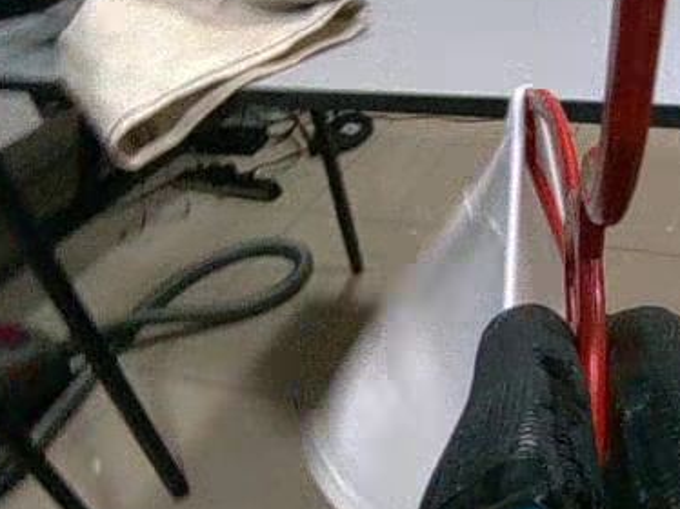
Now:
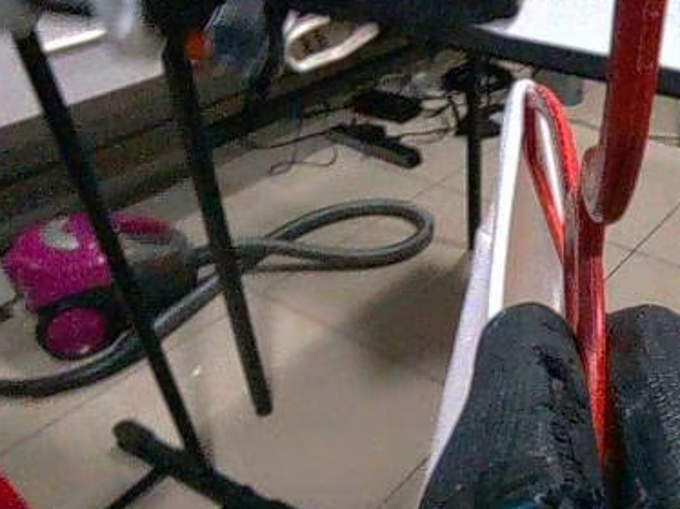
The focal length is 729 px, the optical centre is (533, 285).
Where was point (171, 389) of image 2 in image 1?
[69, 499]
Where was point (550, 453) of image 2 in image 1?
on the gripper
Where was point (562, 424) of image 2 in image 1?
on the gripper
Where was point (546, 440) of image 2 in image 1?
on the gripper
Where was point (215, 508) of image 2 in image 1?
out of view
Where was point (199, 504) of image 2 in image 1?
out of view
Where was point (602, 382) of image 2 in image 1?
on the gripper
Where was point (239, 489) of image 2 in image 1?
out of view
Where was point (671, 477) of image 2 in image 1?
on the gripper
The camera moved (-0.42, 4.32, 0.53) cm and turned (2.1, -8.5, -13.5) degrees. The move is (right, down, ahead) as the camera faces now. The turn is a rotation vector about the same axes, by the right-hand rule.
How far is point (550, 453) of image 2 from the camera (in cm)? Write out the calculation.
Same point in image 1: it moves with the camera, so can't triangulate
Depth by eye ≈ 6.2 cm
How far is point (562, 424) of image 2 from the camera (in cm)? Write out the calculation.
Same point in image 1: it moves with the camera, so can't triangulate
Depth by eye ≈ 6.5 cm
